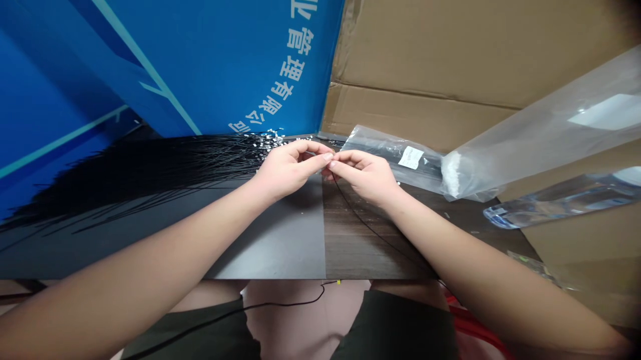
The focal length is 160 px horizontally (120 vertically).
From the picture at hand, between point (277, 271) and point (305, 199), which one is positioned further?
point (305, 199)

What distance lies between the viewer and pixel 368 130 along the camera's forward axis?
0.424 metres

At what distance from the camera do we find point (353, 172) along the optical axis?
0.225 meters

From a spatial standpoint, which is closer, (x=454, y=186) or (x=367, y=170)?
(x=367, y=170)

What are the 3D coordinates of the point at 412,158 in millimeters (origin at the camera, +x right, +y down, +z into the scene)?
(259, -77, 418)

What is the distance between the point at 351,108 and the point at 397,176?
0.815 feet

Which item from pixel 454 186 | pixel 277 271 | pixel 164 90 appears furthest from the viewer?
pixel 454 186

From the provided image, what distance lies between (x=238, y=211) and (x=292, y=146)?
0.420 ft

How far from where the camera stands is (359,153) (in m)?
0.242

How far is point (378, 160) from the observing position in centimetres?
23.2

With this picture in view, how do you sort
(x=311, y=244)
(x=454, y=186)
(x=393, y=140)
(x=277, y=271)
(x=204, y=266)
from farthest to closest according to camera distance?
(x=393, y=140), (x=454, y=186), (x=311, y=244), (x=277, y=271), (x=204, y=266)

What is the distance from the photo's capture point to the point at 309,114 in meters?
0.428

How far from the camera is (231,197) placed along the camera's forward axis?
0.194 m

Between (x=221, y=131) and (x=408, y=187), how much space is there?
0.486 meters

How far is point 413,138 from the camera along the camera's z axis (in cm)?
42.9

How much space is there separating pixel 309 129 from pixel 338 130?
89mm

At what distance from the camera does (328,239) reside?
0.257 meters

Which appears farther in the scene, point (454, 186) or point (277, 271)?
point (454, 186)

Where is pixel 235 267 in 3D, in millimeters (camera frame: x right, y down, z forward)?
(-108, 156, 217)

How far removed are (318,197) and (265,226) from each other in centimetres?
12.0

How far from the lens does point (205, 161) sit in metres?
0.335

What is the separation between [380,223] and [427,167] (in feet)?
0.929

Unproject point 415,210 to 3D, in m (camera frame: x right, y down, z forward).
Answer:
(0.138, 0.054, 0.219)
